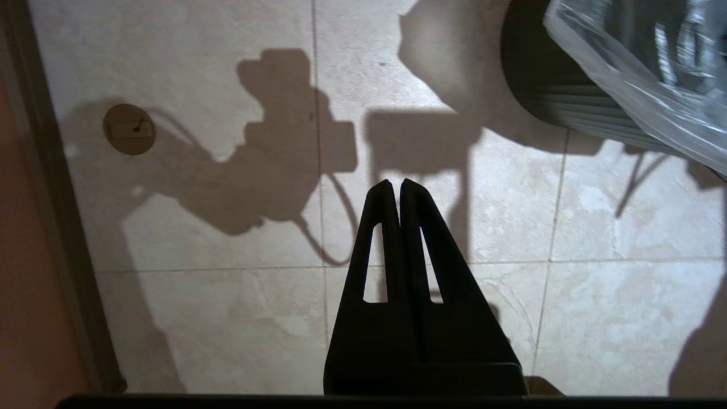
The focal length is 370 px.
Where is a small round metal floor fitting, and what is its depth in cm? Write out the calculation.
Location: (129, 134)
Edge pixels: (104, 129), (154, 129)
Size in the image = 154 - 104 = 50 px
Real size ≈ 5.8 cm
Distance from the camera = focal length * real size / size in the image = 370 * 5.8 / 50 = 42.9 cm
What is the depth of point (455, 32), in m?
0.417
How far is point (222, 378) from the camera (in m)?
0.537
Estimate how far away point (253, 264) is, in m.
0.488
